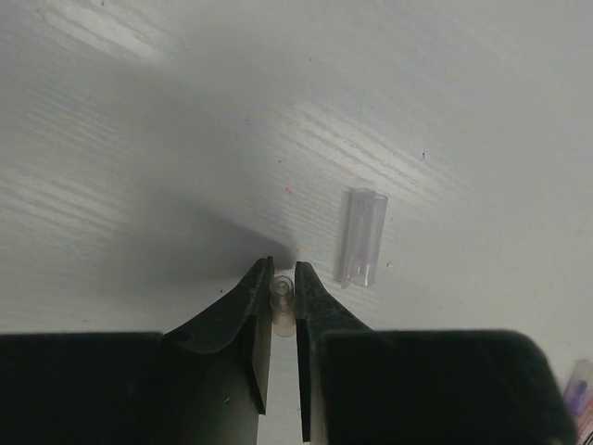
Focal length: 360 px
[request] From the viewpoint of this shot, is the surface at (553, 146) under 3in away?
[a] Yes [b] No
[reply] [b]
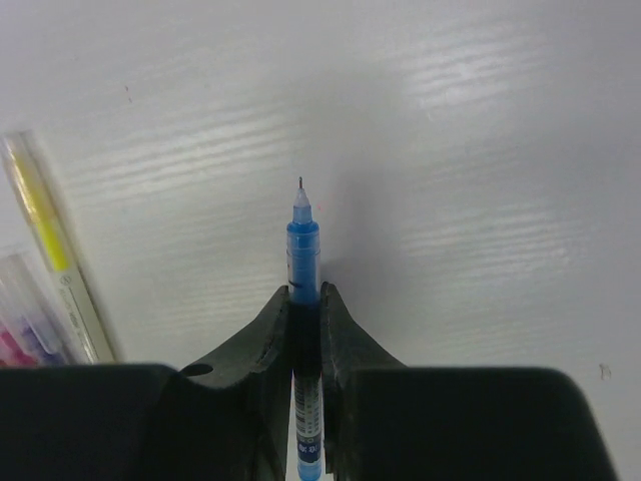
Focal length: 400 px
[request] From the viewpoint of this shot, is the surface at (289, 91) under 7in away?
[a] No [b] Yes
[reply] [b]
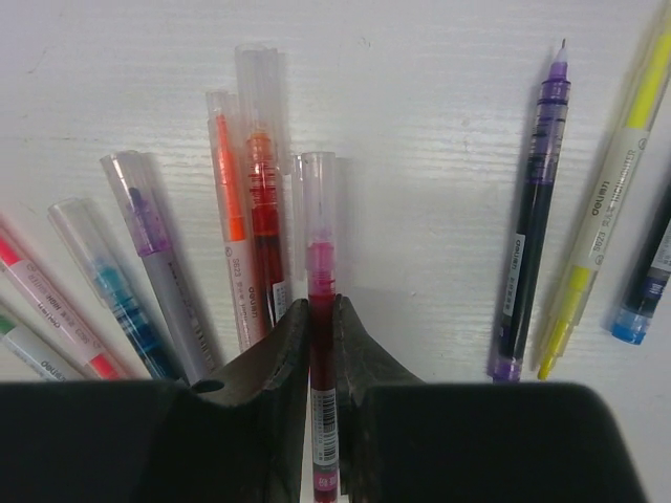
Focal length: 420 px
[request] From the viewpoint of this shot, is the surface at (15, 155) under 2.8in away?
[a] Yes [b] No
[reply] [b]
